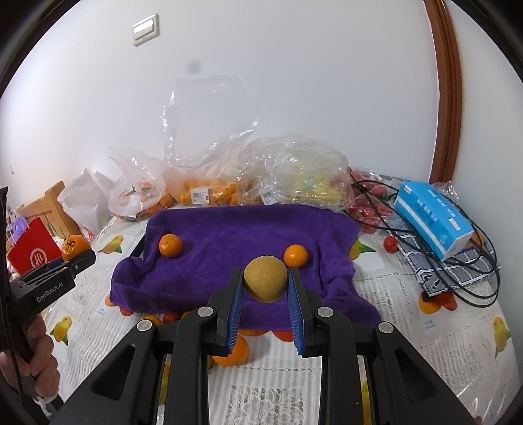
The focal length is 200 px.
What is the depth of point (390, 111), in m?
0.38
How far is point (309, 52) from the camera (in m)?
0.33
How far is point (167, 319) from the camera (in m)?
0.21
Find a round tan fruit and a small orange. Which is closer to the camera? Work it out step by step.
Round tan fruit: at (265, 278), depth ≈ 10.6 cm
Small orange: at (295, 256), depth ≈ 27.1 cm
Depths: 10.6 < 27.1
Answer: round tan fruit
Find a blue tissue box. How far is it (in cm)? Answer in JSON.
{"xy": [431, 219], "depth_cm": 24.7}
